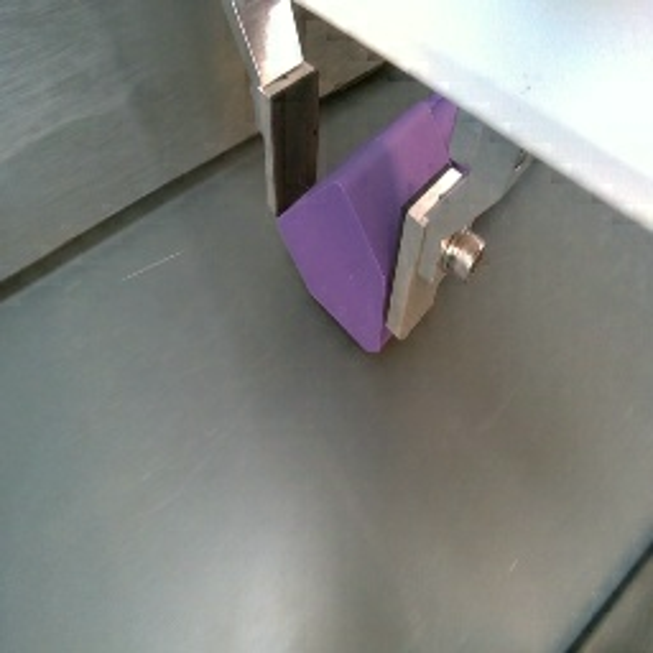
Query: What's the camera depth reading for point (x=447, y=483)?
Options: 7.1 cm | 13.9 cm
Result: 13.9 cm
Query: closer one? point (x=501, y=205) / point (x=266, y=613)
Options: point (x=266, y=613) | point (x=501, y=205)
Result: point (x=266, y=613)
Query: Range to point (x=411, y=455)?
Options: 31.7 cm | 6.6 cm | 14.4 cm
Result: 14.4 cm
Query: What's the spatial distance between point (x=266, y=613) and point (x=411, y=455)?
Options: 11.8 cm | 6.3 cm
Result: 6.3 cm
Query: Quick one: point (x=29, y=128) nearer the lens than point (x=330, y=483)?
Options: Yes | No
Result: No
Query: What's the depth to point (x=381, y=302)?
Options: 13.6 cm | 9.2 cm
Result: 13.6 cm
